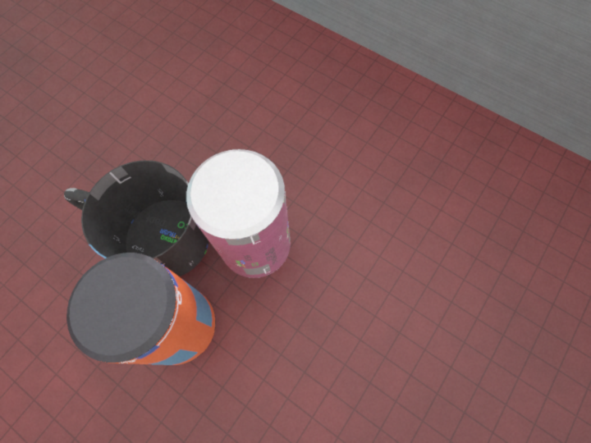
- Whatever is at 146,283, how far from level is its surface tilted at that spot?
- approximately 0 deg
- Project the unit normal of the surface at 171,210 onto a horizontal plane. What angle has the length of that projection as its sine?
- approximately 0 deg
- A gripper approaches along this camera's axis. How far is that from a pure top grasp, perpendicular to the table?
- approximately 21 deg
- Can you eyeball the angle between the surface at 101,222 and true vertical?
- approximately 2 deg
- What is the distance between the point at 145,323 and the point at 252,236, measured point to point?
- approximately 8cm
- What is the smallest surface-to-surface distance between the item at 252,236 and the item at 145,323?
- approximately 3cm
